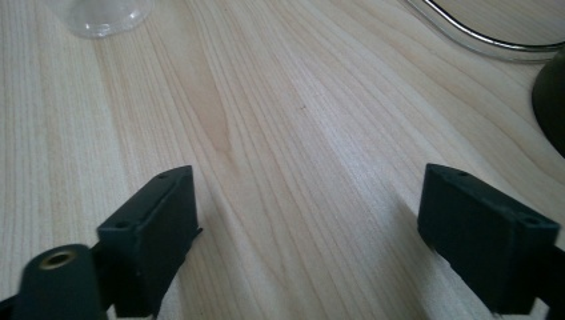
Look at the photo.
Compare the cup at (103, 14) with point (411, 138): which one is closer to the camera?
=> point (411, 138)
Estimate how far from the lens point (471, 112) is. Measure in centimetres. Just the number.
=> 12.5
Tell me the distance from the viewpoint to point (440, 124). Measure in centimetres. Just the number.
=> 12.2
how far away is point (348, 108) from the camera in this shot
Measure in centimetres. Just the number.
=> 12.6
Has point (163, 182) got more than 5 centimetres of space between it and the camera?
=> yep
